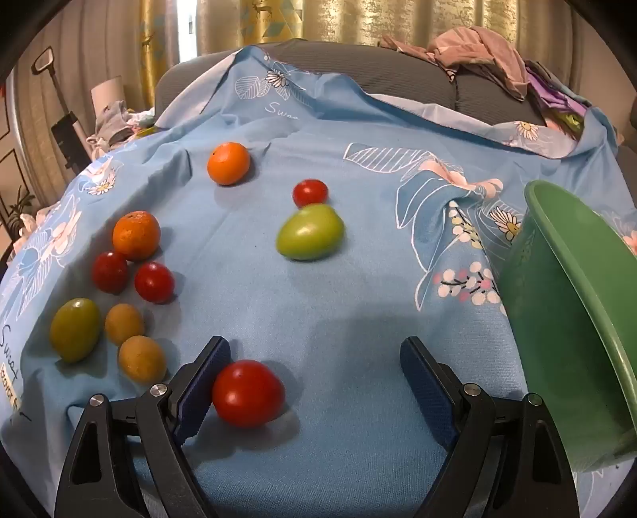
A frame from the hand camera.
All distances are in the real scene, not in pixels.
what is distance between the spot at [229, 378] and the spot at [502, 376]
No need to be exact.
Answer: 11 cm
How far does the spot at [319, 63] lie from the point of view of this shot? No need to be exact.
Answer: 37 cm
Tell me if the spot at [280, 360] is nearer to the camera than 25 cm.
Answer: yes
